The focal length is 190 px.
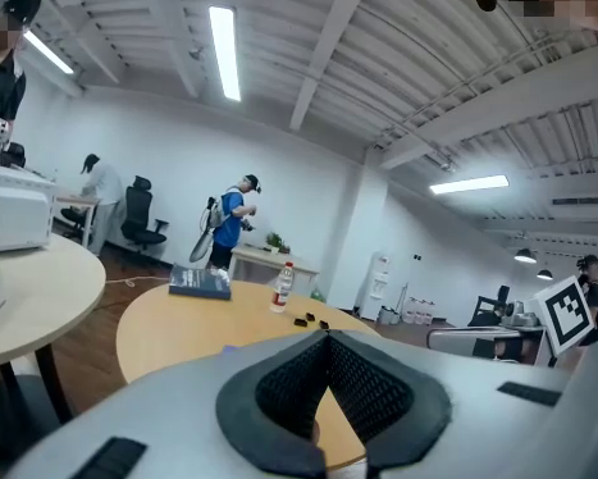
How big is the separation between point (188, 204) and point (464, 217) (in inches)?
231.65

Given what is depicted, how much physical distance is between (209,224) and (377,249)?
111.40 inches

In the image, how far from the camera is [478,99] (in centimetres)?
117.2

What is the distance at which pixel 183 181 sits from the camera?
2.74 m

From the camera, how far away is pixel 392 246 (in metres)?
3.49

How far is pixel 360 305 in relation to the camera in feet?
10.95

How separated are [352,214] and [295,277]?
1.38m

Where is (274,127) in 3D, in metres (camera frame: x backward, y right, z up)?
(-2.828, -0.423, 1.774)

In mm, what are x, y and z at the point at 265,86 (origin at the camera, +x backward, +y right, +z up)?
(-2402, -551, 2232)

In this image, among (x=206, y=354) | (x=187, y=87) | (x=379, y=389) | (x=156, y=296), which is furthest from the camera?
(x=187, y=87)

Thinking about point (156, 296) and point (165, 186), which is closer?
point (156, 296)

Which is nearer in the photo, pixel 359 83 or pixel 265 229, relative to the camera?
pixel 359 83

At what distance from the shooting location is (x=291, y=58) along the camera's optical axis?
175.2cm

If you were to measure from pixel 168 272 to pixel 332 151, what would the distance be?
10.488ft

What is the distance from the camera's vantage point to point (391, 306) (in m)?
3.60

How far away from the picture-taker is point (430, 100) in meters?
1.59

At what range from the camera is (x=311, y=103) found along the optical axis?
8.235 feet

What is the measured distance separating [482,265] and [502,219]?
148.3cm

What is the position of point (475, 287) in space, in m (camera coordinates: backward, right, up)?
(-4.065, 4.964, -1.419)

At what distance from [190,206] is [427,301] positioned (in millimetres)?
4929

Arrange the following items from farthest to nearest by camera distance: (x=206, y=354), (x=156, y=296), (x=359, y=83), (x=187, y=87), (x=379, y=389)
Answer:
(x=187, y=87) > (x=359, y=83) > (x=156, y=296) > (x=206, y=354) > (x=379, y=389)

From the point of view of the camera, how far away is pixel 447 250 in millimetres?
3756

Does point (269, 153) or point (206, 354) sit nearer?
point (206, 354)
